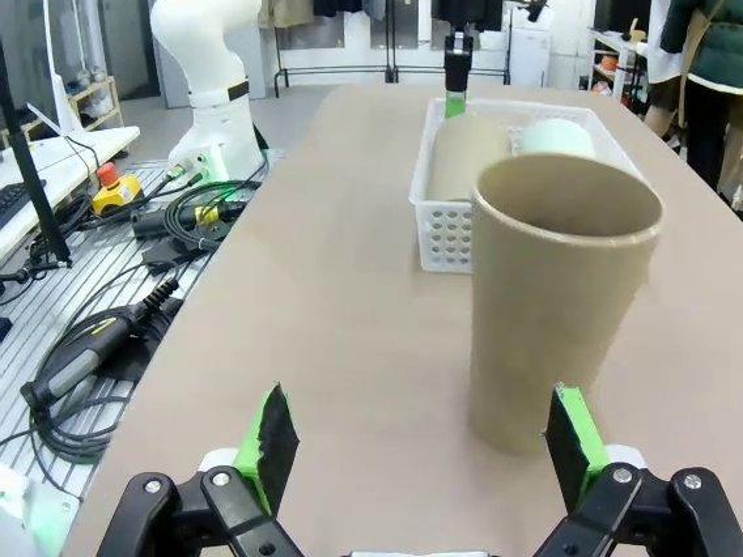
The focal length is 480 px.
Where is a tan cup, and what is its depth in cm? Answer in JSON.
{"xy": [553, 334], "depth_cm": 19.1}
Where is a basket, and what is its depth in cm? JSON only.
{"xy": [442, 222], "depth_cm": 37.1}
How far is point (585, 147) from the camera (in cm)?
44.4
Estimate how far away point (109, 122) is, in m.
2.665
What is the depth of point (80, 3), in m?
2.269
